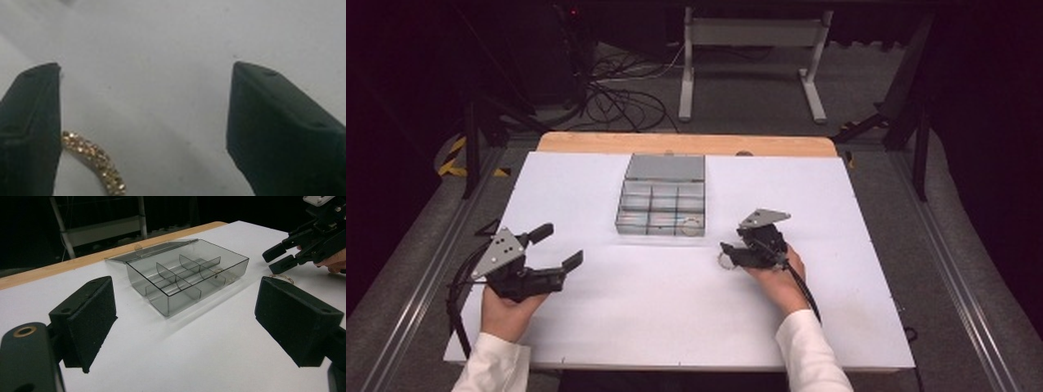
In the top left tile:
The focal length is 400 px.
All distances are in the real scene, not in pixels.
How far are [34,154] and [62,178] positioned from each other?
1.96 inches

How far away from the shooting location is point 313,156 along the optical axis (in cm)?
7.3

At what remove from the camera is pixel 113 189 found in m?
0.115

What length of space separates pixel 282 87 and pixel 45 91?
0.157 ft

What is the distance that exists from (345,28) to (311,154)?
0.329ft

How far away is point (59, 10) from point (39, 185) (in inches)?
3.50

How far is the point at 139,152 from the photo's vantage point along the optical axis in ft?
0.400

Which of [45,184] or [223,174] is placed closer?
[45,184]

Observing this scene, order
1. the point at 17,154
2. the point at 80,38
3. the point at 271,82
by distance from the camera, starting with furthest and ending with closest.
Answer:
the point at 80,38 > the point at 271,82 > the point at 17,154

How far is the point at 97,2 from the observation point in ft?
0.479

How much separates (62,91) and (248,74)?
63mm

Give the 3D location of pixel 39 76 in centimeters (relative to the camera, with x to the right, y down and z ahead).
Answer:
(-2.9, -0.5, 8.4)

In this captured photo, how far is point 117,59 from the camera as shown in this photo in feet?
0.445

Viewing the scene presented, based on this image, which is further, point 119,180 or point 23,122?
point 119,180

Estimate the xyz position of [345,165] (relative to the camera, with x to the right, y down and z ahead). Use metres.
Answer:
(0.028, 0.011, 0.074)

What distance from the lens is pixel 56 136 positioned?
0.284ft

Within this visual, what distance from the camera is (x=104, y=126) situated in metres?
0.124

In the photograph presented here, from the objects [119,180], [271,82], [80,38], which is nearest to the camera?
[271,82]

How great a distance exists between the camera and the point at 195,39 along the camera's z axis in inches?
5.71

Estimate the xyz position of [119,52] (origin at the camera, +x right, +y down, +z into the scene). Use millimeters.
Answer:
(-19, -16, 137)

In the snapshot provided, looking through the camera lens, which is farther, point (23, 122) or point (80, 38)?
point (80, 38)

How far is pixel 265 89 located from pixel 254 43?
6.6 centimetres

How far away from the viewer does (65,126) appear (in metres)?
0.121
